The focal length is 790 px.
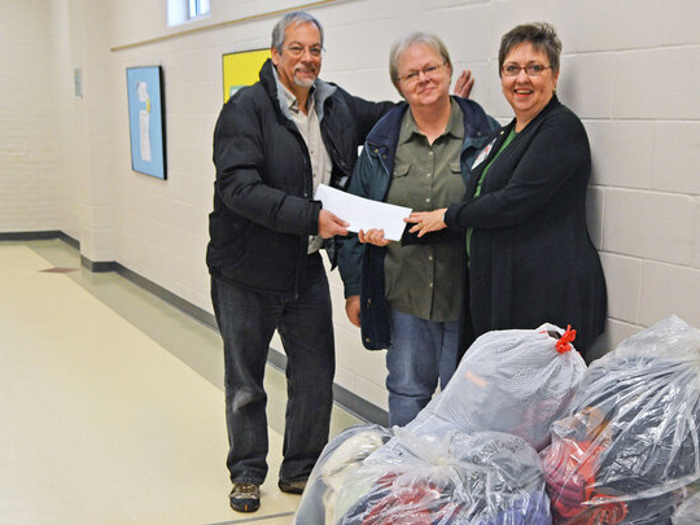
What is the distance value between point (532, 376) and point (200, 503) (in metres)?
1.62

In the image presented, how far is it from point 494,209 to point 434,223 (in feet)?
0.74

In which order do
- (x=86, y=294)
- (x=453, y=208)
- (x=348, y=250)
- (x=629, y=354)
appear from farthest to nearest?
1. (x=86, y=294)
2. (x=348, y=250)
3. (x=453, y=208)
4. (x=629, y=354)

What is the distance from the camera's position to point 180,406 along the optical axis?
3.98 metres

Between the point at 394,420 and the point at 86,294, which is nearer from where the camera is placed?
the point at 394,420

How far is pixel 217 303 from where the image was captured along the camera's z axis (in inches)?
114

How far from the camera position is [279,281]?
9.03 feet

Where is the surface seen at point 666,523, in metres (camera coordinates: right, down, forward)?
(0.70, 0.57, 1.72)

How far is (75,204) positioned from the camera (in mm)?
8594

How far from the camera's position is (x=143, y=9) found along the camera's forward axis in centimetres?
620

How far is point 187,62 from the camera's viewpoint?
5.52 meters

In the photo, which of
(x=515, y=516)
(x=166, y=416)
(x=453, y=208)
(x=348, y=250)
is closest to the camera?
(x=515, y=516)

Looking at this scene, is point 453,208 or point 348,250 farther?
point 348,250

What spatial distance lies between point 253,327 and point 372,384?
1.10 m

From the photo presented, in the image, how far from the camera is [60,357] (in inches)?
189

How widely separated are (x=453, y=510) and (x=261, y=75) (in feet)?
5.42

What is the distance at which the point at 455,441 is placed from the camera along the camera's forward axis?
1794 mm

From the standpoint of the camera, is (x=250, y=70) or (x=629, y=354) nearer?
(x=629, y=354)

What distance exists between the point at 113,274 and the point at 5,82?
3054 millimetres

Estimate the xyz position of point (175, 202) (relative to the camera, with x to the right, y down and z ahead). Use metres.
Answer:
(-1.29, -0.44, 5.86)

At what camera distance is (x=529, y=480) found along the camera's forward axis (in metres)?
1.70

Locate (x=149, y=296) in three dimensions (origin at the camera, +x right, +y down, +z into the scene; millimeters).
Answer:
(-1636, 275, 6473)

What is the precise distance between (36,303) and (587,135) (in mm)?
4985
